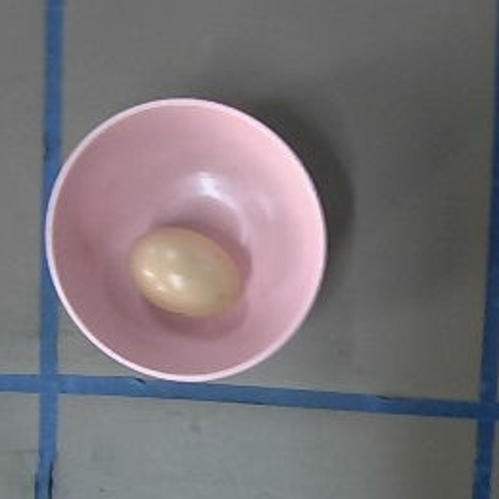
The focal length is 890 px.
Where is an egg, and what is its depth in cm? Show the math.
Pixel: (183, 267)
Edge pixels: (133, 247), (236, 299)
Size in the image = √((236 − 133)² + (299 − 247)²) = 115 px
Actual size ≈ 6.3 cm
Depth = focal length × actual size / size in the image = 890 × 6.3 / 115 = 48.8 cm
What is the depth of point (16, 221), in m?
0.485
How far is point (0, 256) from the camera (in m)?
0.486
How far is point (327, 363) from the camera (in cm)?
48.4
